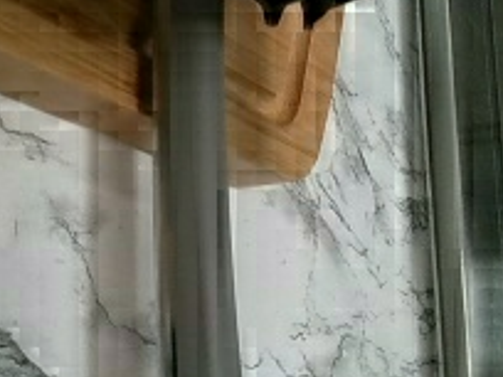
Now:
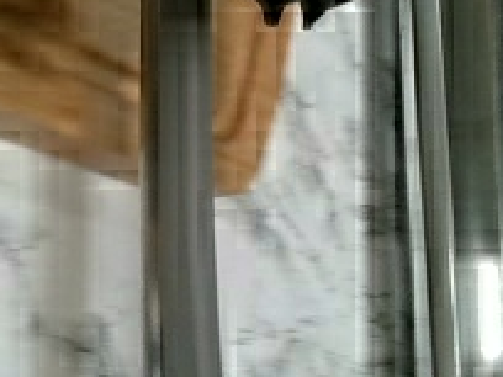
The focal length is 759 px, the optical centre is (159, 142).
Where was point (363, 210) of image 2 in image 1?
[407, 204]
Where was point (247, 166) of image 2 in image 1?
[306, 150]
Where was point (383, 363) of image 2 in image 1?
[430, 362]
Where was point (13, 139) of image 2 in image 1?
[72, 118]
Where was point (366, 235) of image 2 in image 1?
[410, 229]
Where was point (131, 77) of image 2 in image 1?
hidden
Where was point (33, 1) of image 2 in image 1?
out of view
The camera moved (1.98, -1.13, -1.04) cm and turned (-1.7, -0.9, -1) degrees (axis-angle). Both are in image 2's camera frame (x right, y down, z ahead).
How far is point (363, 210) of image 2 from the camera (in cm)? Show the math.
Match in image 1: (407, 204)
Lens distortion: small
With the camera's turn undone = (407, 204) rotated by (1.7, 0.9, 1) degrees = (419, 186)
Shift in x = 419 − 363 = 56 px
Pixels from centre = 419 − 159 = 260 px
Depth = (focal length × move right − pixels from centre × move ahead) ÷ shift = (759 × 1.98 − 260 × (-1.04)) ÷ 56 = (1502.82 − (-270.4)) ÷ 56 = 1773.22 ÷ 56 = 31.7 cm
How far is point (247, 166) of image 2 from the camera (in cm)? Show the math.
Match in image 1: (306, 150)
Lens distortion: small
With the camera's turn undone = (306, 150) rotated by (1.7, 0.9, 1) degrees = (318, 130)
Shift in x = 318 − 247 = 71 px
Pixels from centre = 318 − 159 = 159 px
Depth = (focal length × move right − pixels from centre × move ahead) ÷ shift = (759 × 1.98 − 159 × (-1.04)) ÷ 71 = (1502.82 − (-165.36)) ÷ 71 = 1668.18 ÷ 71 = 23.5 cm
